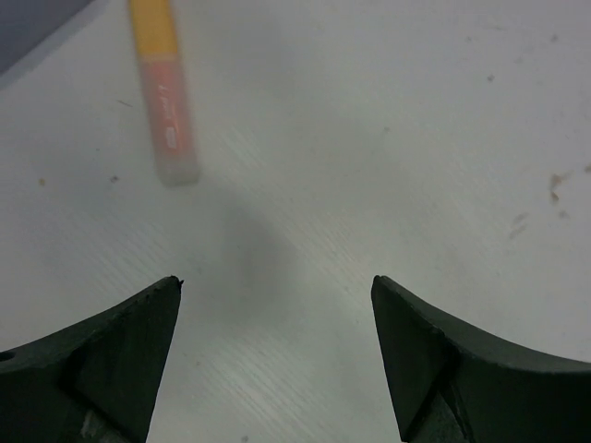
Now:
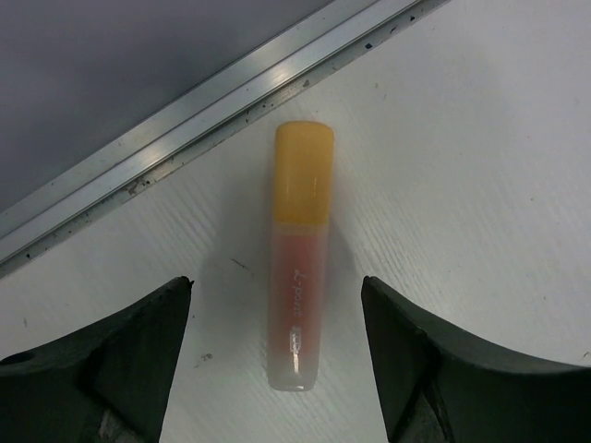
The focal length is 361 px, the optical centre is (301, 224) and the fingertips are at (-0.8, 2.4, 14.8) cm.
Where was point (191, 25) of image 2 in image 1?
out of view
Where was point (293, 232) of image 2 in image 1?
[153, 58]
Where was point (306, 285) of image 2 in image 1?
[169, 95]
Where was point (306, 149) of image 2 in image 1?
out of view
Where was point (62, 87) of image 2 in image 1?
out of view
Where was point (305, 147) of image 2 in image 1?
out of view
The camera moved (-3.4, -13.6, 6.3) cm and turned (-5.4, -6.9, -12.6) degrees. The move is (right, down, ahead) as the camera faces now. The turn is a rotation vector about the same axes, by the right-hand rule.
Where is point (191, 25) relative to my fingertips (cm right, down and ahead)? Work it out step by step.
Match in image 1: out of view, so can't triangulate
Depth by eye ≈ 14.0 cm
Right of the camera = (x − centre x) × depth ÷ focal length = (191 − 301) × 14.0 ÷ 361 = -4.3 cm
Down from the camera = (y − centre y) × depth ÷ focal length = (25 − 224) × 14.0 ÷ 361 = -7.7 cm
From the fingertips = (right, down, depth) − fingertips = (-4.3, -7.7, 14.0) − (-0.8, 2.4, 14.8) = (-3.5, -10.1, -0.8) cm
If I closed now, would that point be between the fingertips? no
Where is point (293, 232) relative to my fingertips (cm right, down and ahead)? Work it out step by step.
Match in image 1: (153, 58)
Lens distortion: small
Without the rotation = (153, 58) rotated by (5.4, 6.9, 12.6) degrees = (238, -3)
Parallax in y = -3 − 232 = -235 px
Pixels from centre = -3 − 224 = -227 px
Depth = (focal length × move down − pixels from centre × move ahead) ÷ parallax = (361 × (-13.6) − (-227) × 6.3) ÷ (-235) = (-4909.6 − (-1430.1)) ÷ (-235) = -3479.5 ÷ (-235) = 14.8 cm
Right of the camera = (x − centre x) × depth ÷ focal length = (293 − 301) × 14.8 ÷ 361 = -0.3 cm
Down from the camera = (y − centre y) × depth ÷ focal length = (232 − 224) × 14.8 ÷ 361 = 0.3 cm
From the fingertips = (right, down, depth) − fingertips = (-0.3, 0.3, 14.8) − (-0.8, 2.4, 14.8) = (0.5, -2.1, 0.0) cm
If I closed now, would that point be between the fingertips? no
